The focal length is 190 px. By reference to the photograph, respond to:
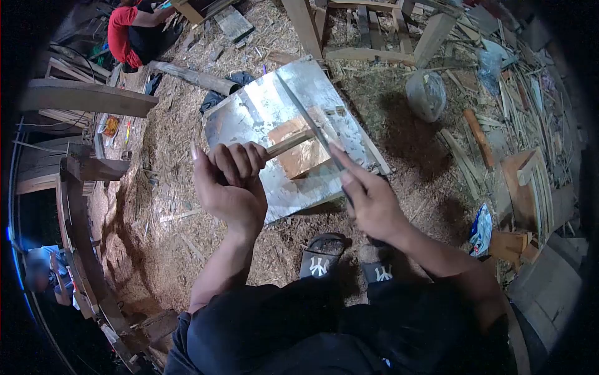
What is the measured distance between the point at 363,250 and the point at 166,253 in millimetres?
923

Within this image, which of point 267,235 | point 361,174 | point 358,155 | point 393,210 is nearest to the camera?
point 393,210

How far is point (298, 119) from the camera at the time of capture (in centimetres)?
34.2

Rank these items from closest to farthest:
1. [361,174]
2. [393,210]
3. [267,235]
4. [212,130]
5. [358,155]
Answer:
[393,210]
[361,174]
[358,155]
[212,130]
[267,235]

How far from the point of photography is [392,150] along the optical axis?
0.50m

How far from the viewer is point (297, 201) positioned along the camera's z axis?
378 millimetres

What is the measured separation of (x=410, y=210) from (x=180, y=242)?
0.92 meters

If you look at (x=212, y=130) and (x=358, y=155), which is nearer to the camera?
(x=358, y=155)

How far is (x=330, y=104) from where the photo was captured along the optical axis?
0.36 m

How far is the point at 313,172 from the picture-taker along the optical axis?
374 mm

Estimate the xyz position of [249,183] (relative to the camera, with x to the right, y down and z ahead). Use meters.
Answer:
(-0.061, -0.012, 0.219)

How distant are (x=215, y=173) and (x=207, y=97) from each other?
24.36 inches

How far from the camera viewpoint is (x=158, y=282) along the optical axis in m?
0.74

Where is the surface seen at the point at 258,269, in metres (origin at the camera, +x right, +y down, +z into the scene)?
(-0.149, 0.257, 0.603)

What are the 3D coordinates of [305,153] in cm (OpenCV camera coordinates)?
(0.5, -7.1, 33.7)

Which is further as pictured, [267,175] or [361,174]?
[267,175]

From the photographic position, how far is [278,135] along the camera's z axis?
1.118 ft

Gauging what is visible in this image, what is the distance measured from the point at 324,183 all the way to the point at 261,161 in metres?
0.17

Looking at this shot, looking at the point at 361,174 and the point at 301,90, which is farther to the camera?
the point at 301,90

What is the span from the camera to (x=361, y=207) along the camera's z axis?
24.9 centimetres

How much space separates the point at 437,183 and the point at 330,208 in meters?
0.34

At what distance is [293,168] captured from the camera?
13.41 inches

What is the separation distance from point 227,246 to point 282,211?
6.29 inches
